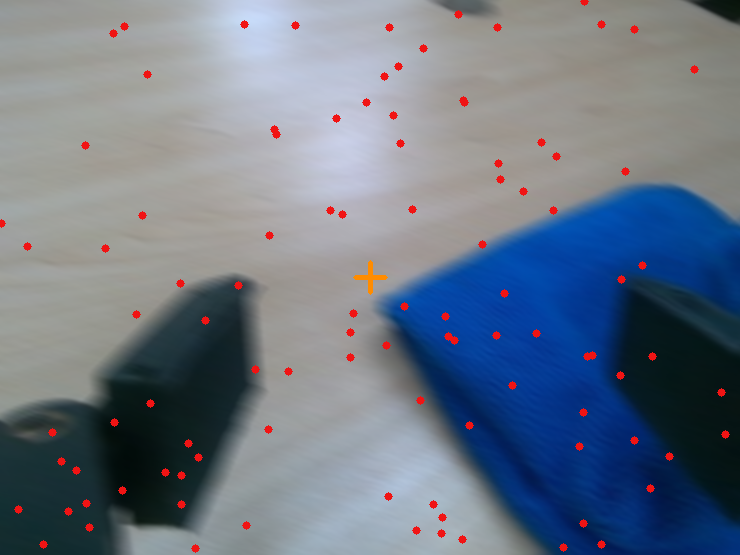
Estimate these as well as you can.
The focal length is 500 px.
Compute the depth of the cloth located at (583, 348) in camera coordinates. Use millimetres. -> 154 millimetres
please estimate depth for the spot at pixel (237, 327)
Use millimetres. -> 89 millimetres
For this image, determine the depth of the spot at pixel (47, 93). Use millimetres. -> 241 millimetres
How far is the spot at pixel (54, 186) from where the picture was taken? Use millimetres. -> 202 millimetres
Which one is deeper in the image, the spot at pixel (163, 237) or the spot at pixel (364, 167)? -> the spot at pixel (364, 167)
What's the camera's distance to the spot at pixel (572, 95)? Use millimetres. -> 313 millimetres
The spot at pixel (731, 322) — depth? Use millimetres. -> 77 millimetres
